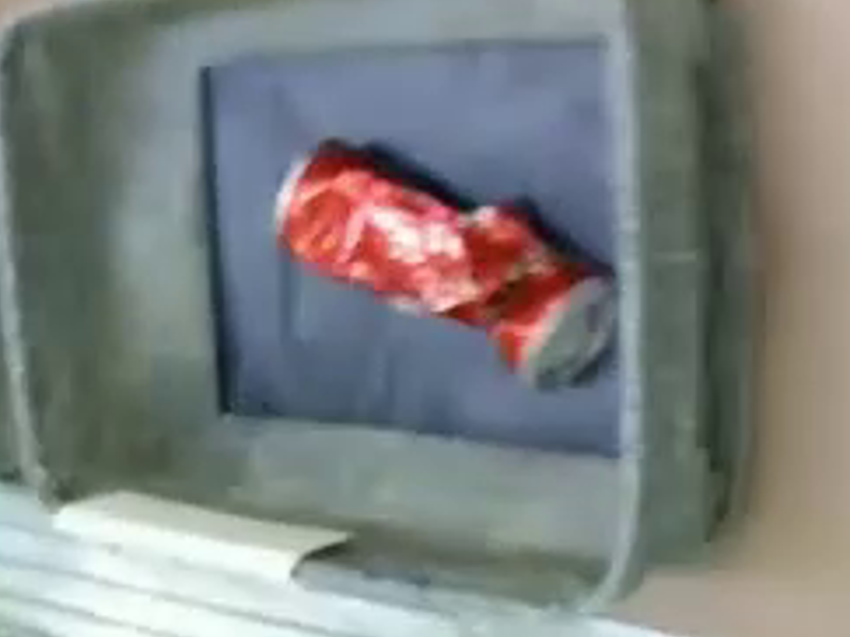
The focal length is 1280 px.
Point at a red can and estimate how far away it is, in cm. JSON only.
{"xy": [477, 267], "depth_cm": 45.9}
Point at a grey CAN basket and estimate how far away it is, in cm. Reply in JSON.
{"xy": [89, 75], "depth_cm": 54.0}
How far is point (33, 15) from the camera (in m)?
0.483
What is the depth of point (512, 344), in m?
0.460
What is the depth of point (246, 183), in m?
0.558
